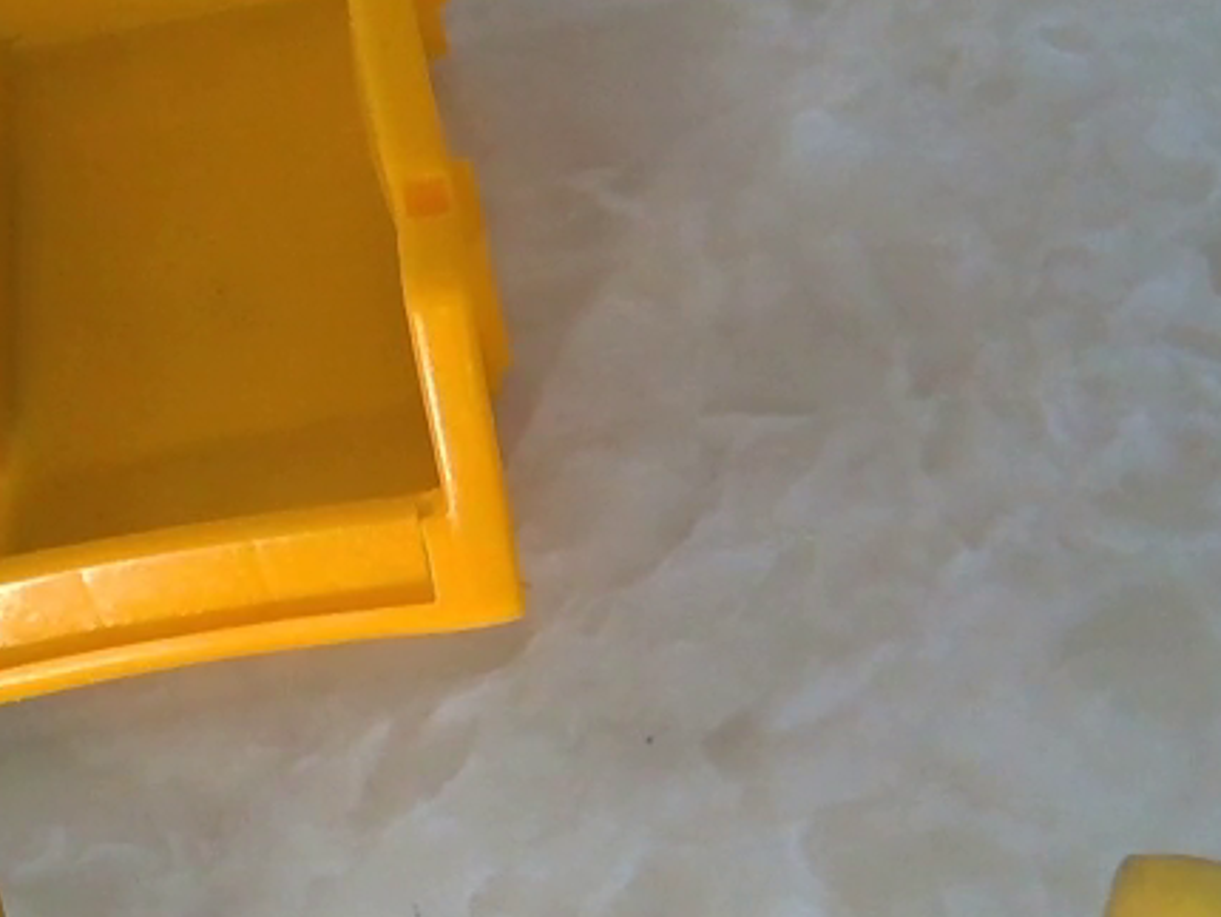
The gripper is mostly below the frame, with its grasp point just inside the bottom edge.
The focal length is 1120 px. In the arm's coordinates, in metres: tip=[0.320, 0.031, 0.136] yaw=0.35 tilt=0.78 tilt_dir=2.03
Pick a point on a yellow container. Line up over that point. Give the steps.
Yellow container: at (97, 336)
Spot straight below the gripper: (624, 883)
Offset right in the image ≈ -0.116 m
Offset up in the image ≈ 0.118 m
Image right, in the arm's axes = (cos(yaw), sin(yaw)) = (cos(0.35), sin(0.35)) = (0.939, 0.343)
Image up, in the arm's axes = (-sin(yaw), cos(yaw)) = (-0.343, 0.939)
Move = offset right * image right + offset up * image up = -0.116 * (0.939, 0.343) + 0.118 * (-0.343, 0.939) = (-0.149, 0.071) m
Goal = tip + move = (0.320, 0.031) + (-0.149, 0.071) = (0.171, 0.102) m
Length of the move = sqrt((-0.149)^2 + 0.071^2) = 0.165 m
Lined up to begin with (within 0.02 m)? 0.165 >= 0.02, so no
